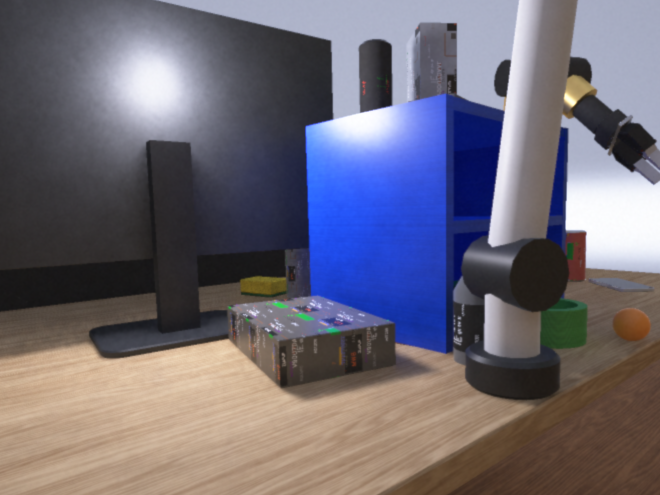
Less than 30 cm from the camera: is that where the monitor @ (x=135, y=141) is? Format: JSON -> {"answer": false}
Less than 200 cm from the camera: is that where the can @ (x=298, y=273) is? Format: JSON -> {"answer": true}
Less than 40 cm from the camera: is that where the ball @ (x=631, y=324) is? Format: JSON -> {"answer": false}
Less than 40 cm from the camera: is that where pixel (x=163, y=337) is? Format: JSON -> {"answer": false}
Less than 100 cm from the camera: is that where pixel (x=79, y=241) is? Format: JSON -> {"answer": true}
Less than 100 cm from the camera: is that where pixel (x=412, y=337) is? Format: JSON -> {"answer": true}
Estimate how far from the lens pixel (x=348, y=342) is. (in cm) Format: JSON -> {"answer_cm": 49.6}
